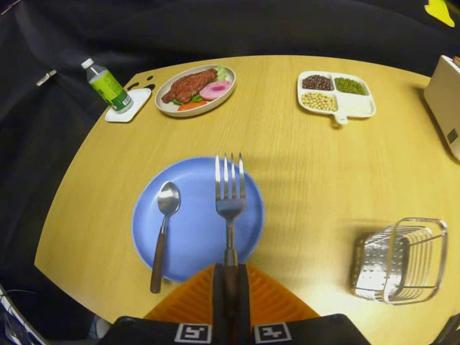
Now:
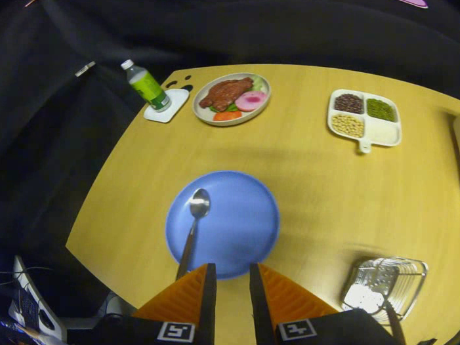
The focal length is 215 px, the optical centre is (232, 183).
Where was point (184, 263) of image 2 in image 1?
[158, 267]
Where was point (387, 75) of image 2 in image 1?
[351, 58]
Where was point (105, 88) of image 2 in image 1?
[66, 97]
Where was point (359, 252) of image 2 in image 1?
[359, 229]
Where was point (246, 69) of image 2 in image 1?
[209, 63]
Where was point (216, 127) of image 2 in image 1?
[182, 119]
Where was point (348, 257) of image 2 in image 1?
[348, 236]
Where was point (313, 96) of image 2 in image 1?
[280, 80]
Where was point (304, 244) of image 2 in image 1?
[295, 227]
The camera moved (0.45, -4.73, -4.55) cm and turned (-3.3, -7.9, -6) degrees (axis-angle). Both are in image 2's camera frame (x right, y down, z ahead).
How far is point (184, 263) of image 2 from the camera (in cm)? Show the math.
In image 1: (158, 267)
Lens distortion: too large to triangulate
Estimated depth: about 31.9 cm
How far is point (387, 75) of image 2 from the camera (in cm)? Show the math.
In image 1: (351, 58)
Lens distortion: too large to triangulate
Estimated depth: about 43.8 cm
